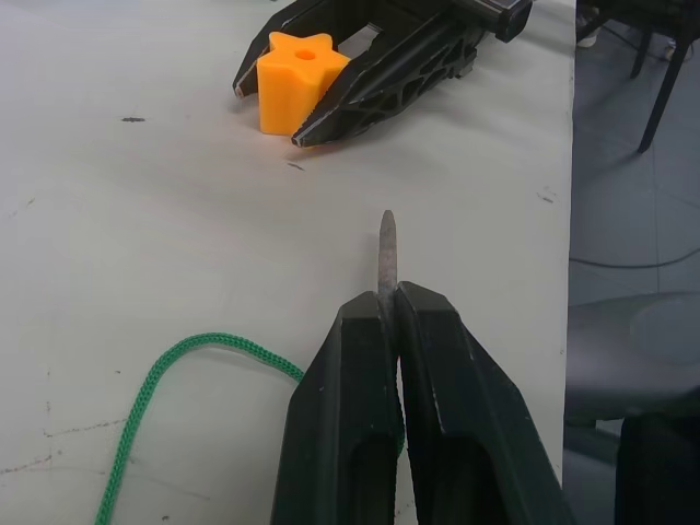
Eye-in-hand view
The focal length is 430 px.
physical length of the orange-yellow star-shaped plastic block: 4 cm
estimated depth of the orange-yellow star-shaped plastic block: 14 cm
